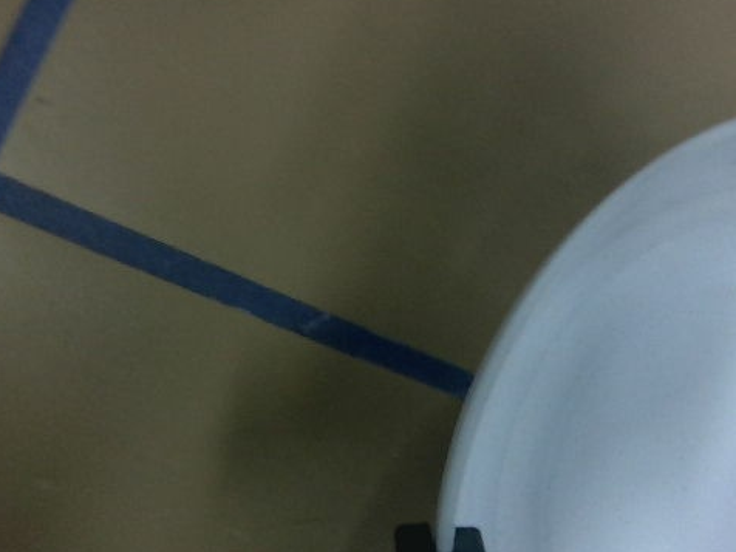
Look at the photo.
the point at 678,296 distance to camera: 18.5 cm.
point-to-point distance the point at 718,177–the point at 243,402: 15.1 cm.
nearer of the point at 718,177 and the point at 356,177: The point at 718,177.
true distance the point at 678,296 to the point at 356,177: 10.5 cm.
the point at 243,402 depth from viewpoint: 23.0 cm.
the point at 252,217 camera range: 22.5 cm.
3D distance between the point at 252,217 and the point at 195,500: 9.2 cm.
